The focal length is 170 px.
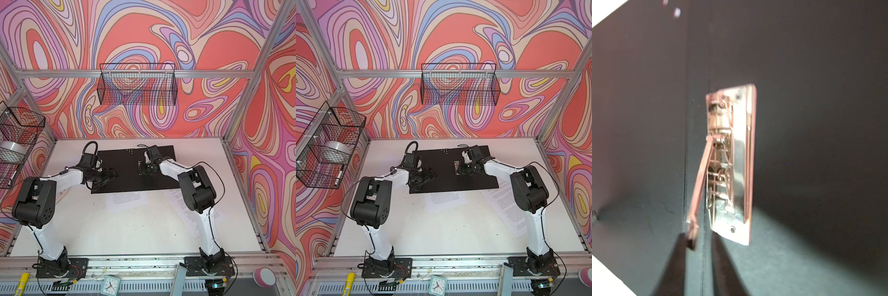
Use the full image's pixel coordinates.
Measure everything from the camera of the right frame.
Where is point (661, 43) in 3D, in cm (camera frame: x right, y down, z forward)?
(-7.1, -8.9, 13.7)

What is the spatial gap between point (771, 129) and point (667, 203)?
0.344 ft

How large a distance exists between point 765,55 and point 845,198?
8.5 cm

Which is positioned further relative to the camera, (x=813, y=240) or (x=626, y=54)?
(x=626, y=54)

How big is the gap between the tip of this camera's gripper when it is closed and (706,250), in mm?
48

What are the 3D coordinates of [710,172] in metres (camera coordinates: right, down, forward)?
(-0.023, 0.017, 0.122)

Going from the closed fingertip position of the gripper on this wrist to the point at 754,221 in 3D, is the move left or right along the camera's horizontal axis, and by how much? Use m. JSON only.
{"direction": "right", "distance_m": 0.034}

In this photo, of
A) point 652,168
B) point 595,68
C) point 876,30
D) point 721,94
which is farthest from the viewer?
point 595,68

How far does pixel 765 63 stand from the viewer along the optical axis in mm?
108

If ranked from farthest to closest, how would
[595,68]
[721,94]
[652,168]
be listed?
[595,68]
[652,168]
[721,94]

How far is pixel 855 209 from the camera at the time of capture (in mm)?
97

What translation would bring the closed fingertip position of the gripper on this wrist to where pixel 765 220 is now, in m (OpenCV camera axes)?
(0.040, -0.008, 0.021)

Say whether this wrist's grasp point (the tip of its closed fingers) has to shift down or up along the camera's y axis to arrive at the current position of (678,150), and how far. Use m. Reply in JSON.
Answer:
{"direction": "up", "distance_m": 0.049}

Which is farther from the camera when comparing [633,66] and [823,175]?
[633,66]

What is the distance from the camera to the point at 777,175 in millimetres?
108

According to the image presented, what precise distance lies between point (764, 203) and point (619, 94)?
180 mm

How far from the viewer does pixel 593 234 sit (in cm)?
19.7

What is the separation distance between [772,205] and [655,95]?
12.8cm

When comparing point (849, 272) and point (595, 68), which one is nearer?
point (849, 272)

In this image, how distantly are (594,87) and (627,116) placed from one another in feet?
0.29

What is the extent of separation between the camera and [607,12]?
169 mm

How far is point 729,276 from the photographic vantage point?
6.4 centimetres

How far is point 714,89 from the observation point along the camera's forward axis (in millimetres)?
119

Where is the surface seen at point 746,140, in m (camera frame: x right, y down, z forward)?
(0.003, -0.004, 0.113)

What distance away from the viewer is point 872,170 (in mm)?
94

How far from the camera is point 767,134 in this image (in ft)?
0.36

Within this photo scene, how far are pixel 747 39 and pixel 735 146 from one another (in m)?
0.07
